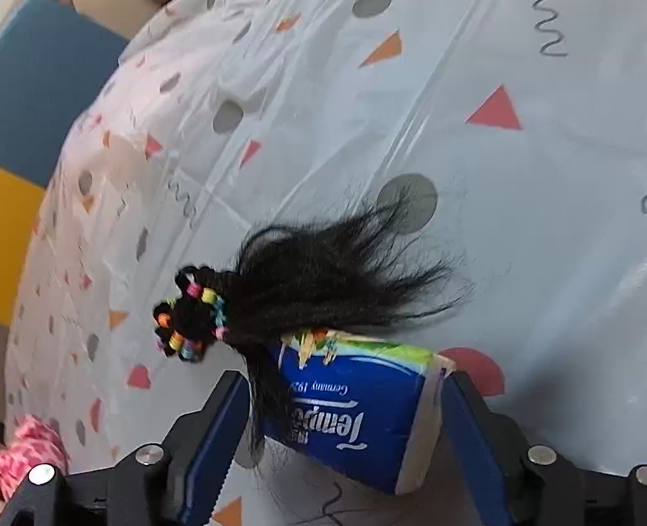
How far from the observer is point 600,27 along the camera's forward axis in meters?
0.125

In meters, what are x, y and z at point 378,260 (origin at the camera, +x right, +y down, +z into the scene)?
(0.024, -0.001, 0.173)

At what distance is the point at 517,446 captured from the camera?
7.5cm

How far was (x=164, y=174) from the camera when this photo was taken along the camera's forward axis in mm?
315

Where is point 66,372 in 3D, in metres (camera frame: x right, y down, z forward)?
(-0.335, 0.138, 0.412)

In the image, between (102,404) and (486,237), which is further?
(102,404)

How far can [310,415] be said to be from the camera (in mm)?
140

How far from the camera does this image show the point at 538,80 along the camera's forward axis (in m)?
0.144

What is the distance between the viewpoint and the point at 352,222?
0.186m

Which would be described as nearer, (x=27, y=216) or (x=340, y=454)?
(x=340, y=454)

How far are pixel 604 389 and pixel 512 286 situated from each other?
0.052 m

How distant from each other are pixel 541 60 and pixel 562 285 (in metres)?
0.108

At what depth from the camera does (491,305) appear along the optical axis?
0.135 metres

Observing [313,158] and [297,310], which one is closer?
[297,310]

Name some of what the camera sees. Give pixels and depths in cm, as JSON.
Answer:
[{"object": "patterned tablecloth", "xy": [574, 184], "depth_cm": 12.4}]

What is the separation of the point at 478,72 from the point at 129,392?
335mm

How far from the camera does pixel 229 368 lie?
0.717 ft
